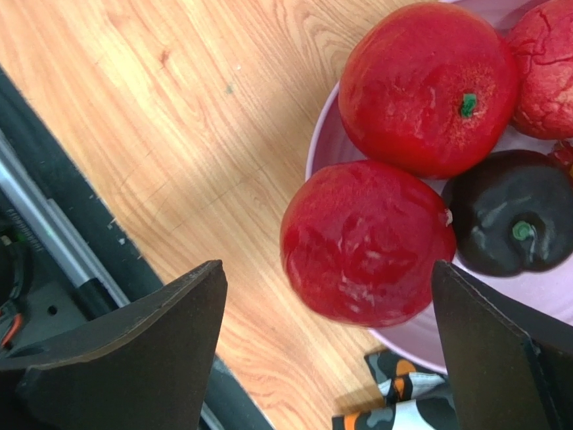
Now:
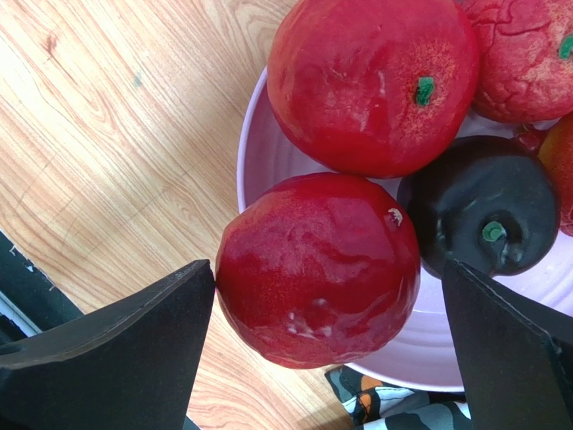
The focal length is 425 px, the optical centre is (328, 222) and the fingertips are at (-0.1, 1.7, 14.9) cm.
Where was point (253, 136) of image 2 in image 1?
[323, 137]
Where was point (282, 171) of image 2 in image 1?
[345, 167]
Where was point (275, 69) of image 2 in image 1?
[346, 84]
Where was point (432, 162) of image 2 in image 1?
[473, 168]
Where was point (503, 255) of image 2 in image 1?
[531, 253]
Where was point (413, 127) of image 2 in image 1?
[457, 134]
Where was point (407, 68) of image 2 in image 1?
[454, 86]
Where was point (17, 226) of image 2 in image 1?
[119, 202]
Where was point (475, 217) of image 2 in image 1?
[506, 216]
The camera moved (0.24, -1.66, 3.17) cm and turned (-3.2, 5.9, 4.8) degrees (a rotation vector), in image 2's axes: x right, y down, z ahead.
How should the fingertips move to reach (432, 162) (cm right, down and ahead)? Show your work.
Match in image 1: (473, 168)
Lens distortion: small
Corrected for the turn = (473, 168) rotated by (3.2, -5.9, -4.8) degrees = (421, 136)
Parallax in y = 136 - 162 = -26 px
Pixels from centre = 136 - 222 = -86 px
Depth = (focal length × move down - pixels from centre × move ahead) / parallax = (425 × (-1.66) - (-86) × 3.17) / (-26) = (-705.5 - (-272.62)) / (-26) = -432.88 / (-26) = 16.6 cm
Right of the camera = (x - centre x) × depth / focal length = (432 - 328) × 16.6 / 425 = 4.1 cm
Down from the camera = (y - centre y) × depth / focal length = (162 - 222) × 16.6 / 425 = -2.3 cm
From the fingertips = (right, down, depth) - fingertips = (4.1, -2.3, 16.6) - (-0.1, 1.7, 14.9) = (4.2, -4.0, 1.7) cm
Between the fingers? no
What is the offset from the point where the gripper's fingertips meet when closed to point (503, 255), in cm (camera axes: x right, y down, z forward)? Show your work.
Match in image 1: (531, 253)
Lens distortion: small
Corrected for the turn = (531, 253) rotated by (3.2, -5.9, -4.8) degrees = (480, 214)
Parallax in y = 214 - 255 = -41 px
Pixels from centre = 214 - 222 = -8 px
Depth = (focal length × move down - pixels from centre × move ahead) / parallax = (425 × (-1.66) - (-8) × 3.17) / (-41) = (-705.5 - (-25.36)) / (-41) = -680.14 / (-41) = 16.6 cm
Right of the camera = (x - centre x) × depth / focal length = (503 - 328) × 16.6 / 425 = 6.8 cm
Down from the camera = (y - centre y) × depth / focal length = (255 - 222) × 16.6 / 425 = 1.3 cm
From the fingertips = (right, down, depth) - fingertips = (6.8, 1.3, 16.6) - (-0.1, 1.7, 14.9) = (6.9, -0.4, 1.7) cm
Between the fingers? no
